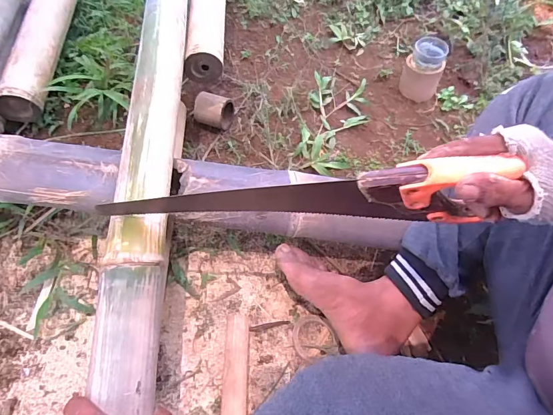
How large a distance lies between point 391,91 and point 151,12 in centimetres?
52.4

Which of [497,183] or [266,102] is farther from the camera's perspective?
[266,102]

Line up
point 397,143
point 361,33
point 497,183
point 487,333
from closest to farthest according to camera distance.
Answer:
point 497,183 < point 487,333 < point 397,143 < point 361,33

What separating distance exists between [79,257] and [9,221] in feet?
0.466

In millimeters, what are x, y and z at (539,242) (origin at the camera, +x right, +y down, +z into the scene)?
(290, 39, 428)

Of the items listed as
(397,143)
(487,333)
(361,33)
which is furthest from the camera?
(361,33)

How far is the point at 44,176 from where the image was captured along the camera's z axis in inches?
21.30

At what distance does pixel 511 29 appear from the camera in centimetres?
89.7

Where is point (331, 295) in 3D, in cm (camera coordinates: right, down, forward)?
(7.5, 12.1, 53.3)

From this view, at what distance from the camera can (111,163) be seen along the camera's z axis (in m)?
0.548

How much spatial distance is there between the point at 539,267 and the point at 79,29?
3.202 ft

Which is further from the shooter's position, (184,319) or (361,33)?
(361,33)

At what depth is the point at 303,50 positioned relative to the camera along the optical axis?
0.933 meters

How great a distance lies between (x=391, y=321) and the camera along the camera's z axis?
513 mm

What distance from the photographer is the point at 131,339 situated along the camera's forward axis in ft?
1.375

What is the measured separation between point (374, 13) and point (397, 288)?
790mm

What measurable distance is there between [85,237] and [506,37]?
3.264 feet

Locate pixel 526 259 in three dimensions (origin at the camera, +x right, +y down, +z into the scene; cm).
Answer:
(28.3, 5.9, 43.9)

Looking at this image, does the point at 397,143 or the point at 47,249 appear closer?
the point at 47,249

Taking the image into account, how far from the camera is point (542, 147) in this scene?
1.089 ft

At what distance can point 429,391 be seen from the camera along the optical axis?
0.200m

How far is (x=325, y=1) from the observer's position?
101.7 cm

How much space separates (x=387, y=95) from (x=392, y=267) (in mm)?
475
